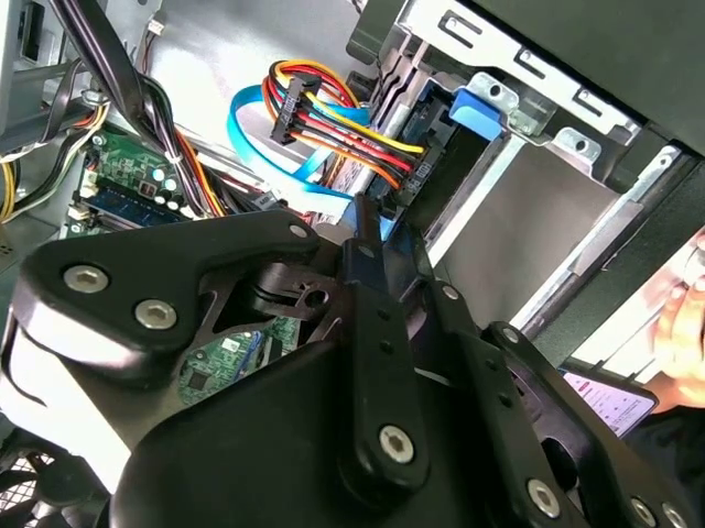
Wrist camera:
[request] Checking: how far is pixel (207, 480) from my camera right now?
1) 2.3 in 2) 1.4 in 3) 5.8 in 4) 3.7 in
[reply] 1)
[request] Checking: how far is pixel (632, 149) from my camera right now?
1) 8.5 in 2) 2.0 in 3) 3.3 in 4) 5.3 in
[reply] 4)
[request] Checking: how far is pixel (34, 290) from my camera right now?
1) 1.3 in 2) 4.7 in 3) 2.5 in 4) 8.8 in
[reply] 3)
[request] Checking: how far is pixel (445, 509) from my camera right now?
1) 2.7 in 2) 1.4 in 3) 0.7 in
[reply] 1)
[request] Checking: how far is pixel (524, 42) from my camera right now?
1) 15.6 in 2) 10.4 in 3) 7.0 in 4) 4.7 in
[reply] 4)
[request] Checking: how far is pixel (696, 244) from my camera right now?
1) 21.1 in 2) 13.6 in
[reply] 2)
